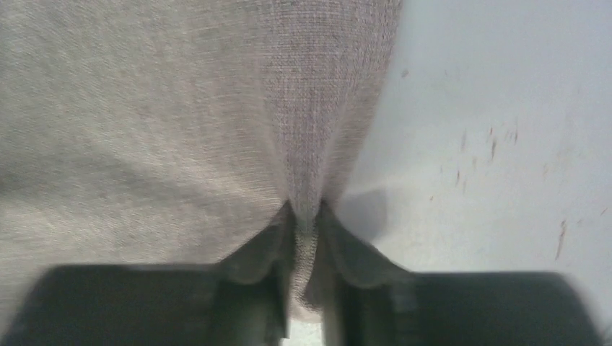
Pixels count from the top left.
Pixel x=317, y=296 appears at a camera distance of 6.3 inches.
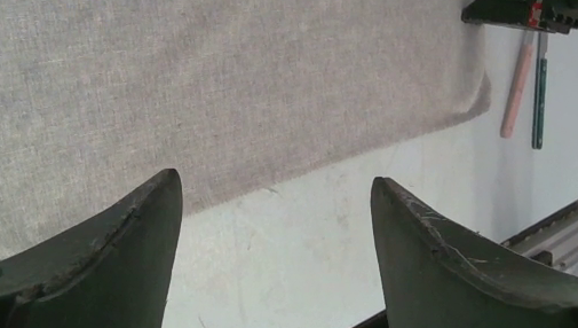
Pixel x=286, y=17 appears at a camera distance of 14.5 inches.
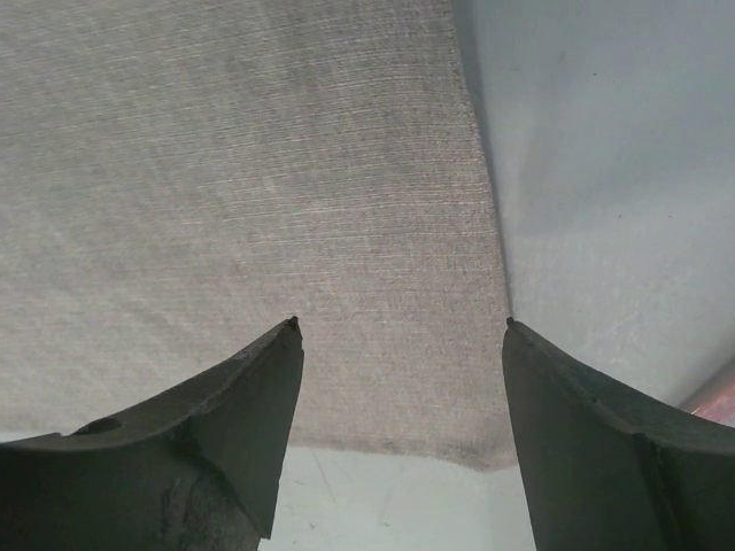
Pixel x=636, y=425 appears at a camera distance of 2.8 inches.
